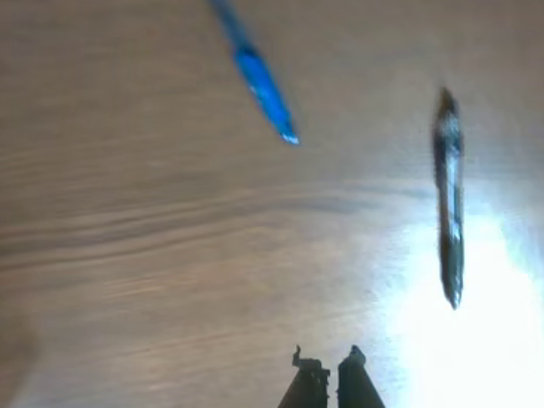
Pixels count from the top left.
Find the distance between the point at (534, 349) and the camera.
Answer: 340 millimeters
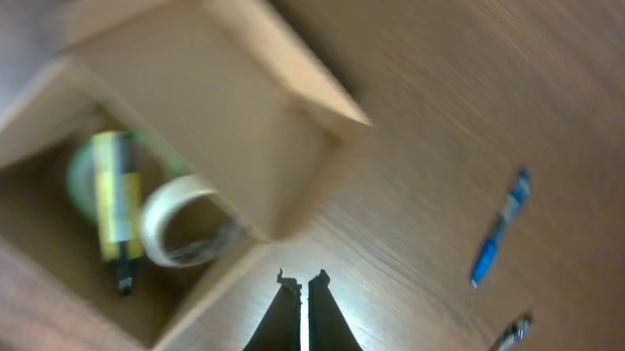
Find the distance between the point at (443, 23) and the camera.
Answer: 333 millimeters
